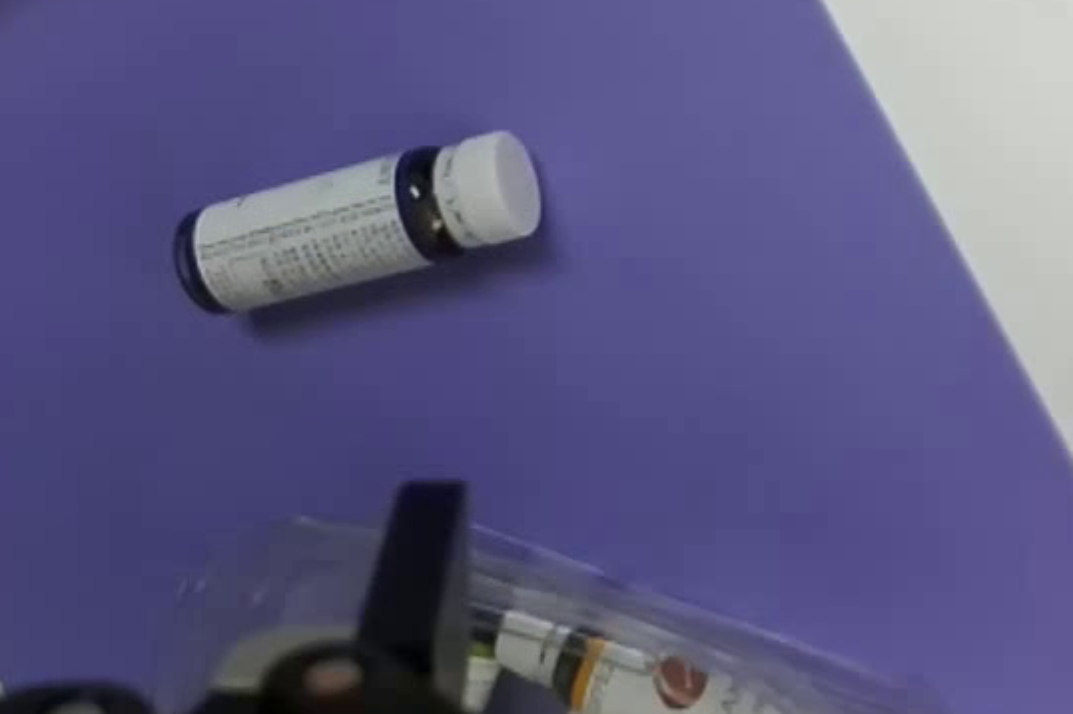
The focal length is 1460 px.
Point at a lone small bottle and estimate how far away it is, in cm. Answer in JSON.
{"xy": [352, 222], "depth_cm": 29.5}
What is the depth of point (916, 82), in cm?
27.8
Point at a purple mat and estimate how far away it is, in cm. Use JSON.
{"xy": [589, 10], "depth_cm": 30.0}
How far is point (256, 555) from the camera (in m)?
0.34
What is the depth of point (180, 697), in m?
0.35
